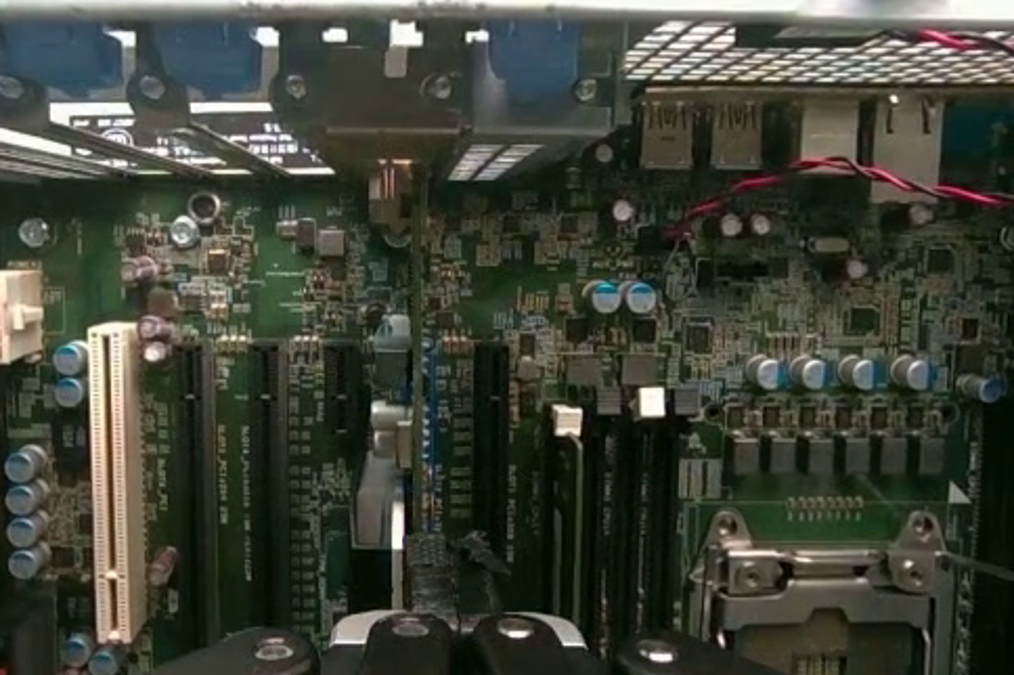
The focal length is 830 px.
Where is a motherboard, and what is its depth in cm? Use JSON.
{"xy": [696, 420], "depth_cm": 23.0}
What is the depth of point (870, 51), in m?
0.155
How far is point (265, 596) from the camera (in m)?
0.232
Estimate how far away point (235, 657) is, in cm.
9.8
